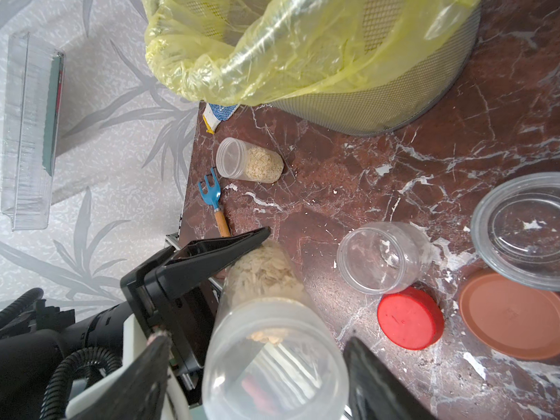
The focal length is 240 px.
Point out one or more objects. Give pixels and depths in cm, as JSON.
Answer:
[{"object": "blue fork", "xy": [216, 204], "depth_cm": 58.9}]

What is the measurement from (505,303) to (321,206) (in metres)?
0.242

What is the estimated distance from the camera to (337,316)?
1.329 ft

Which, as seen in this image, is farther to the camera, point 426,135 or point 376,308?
point 376,308

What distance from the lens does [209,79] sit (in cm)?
15.8

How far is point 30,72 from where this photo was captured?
1.294 feet

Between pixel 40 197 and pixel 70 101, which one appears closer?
pixel 40 197

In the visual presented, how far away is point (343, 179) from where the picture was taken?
40.1cm

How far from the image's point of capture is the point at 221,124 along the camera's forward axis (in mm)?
609

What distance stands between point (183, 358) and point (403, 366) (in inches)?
12.63

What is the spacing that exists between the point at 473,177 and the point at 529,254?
0.089m

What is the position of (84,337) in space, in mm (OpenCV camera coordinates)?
(-151, 92, 165)

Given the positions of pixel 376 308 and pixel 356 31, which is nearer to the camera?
pixel 356 31

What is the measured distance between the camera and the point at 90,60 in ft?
1.722

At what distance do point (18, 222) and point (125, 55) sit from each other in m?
0.446

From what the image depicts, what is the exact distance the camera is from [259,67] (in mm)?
141

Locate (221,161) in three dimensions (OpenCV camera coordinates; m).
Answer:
(-0.108, -0.080, 0.416)

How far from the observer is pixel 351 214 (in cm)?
39.2
